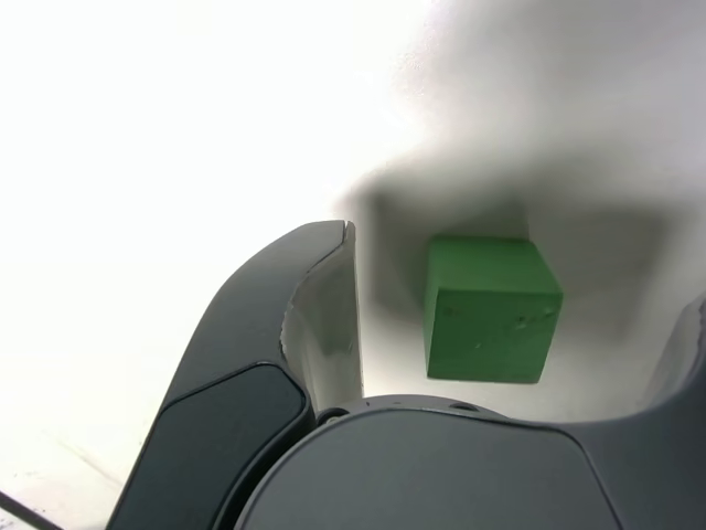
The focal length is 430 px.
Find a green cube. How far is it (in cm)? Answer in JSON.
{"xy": [488, 306], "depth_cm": 14.2}
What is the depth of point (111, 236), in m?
0.190
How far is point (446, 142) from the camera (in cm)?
15.6
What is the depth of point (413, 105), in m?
0.150
